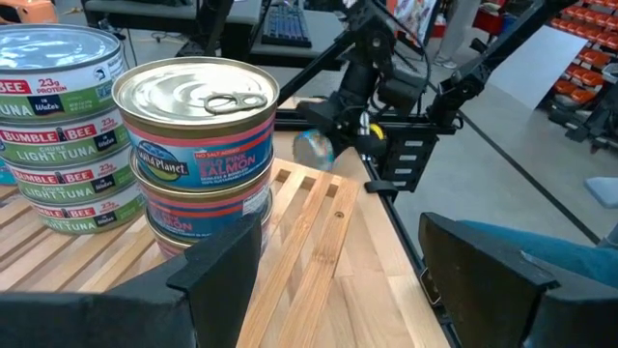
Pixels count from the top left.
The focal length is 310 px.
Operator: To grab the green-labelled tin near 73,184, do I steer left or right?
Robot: Left.
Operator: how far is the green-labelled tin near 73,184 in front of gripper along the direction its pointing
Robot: 9.4 centimeters.
